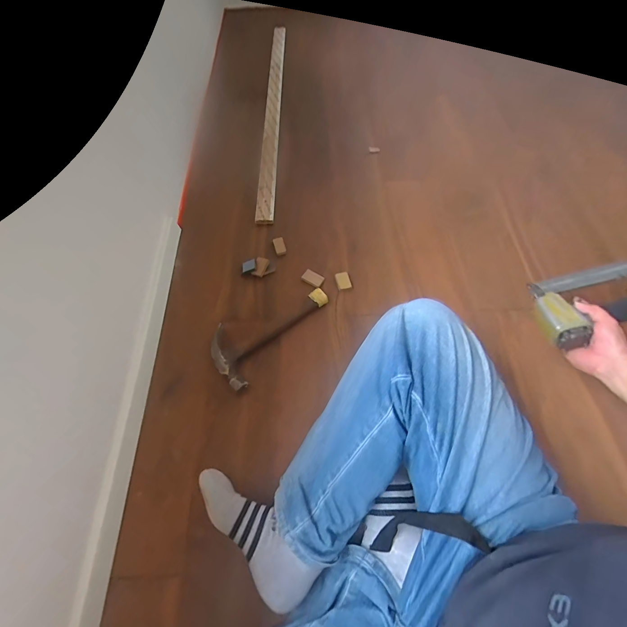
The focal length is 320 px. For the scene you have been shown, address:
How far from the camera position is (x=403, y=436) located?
0.461m

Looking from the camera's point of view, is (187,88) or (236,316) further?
(187,88)

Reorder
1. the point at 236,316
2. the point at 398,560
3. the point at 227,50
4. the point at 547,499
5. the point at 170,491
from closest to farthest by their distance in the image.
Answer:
the point at 547,499 → the point at 398,560 → the point at 170,491 → the point at 236,316 → the point at 227,50

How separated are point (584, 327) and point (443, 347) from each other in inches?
12.44

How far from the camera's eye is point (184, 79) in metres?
1.231

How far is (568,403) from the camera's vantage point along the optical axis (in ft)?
2.073

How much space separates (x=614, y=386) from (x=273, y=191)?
842 millimetres

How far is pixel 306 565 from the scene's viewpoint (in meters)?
0.457

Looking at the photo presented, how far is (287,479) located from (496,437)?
0.313m

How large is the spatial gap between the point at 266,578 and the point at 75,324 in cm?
55.8

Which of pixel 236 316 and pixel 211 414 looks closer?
pixel 211 414

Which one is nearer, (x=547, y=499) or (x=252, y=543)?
(x=547, y=499)

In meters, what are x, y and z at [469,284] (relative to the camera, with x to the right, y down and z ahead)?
(0.379, -0.071, 0.786)

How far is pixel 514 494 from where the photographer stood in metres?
0.412

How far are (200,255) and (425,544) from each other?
2.397 feet

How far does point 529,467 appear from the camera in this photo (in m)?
0.438

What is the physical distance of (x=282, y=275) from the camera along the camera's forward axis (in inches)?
30.90

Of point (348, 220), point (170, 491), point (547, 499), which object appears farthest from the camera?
point (348, 220)

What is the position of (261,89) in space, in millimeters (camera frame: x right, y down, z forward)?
(-184, -790, 1143)

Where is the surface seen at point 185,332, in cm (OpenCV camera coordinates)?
(-27.3, 4.1, 69.2)

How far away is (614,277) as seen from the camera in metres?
0.640

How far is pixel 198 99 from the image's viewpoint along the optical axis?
124.0 centimetres

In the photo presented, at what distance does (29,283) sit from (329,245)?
0.624m
